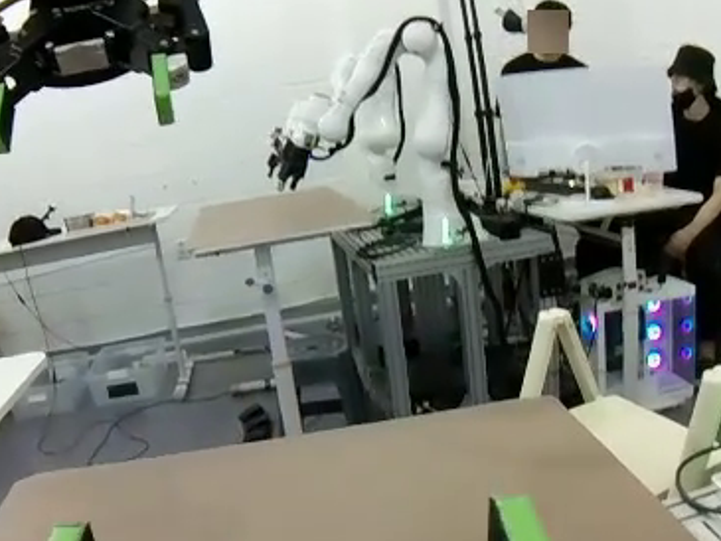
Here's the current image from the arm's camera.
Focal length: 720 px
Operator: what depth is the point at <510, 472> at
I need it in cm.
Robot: 63.0 centimetres
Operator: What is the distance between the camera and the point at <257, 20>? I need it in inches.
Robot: 155.8 inches
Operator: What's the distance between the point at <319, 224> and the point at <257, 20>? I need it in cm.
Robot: 210.3 centimetres
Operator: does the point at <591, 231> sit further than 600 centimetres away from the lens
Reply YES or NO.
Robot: NO
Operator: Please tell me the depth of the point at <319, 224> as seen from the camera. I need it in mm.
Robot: 2361 millimetres
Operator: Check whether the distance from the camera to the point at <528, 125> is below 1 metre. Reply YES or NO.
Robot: NO
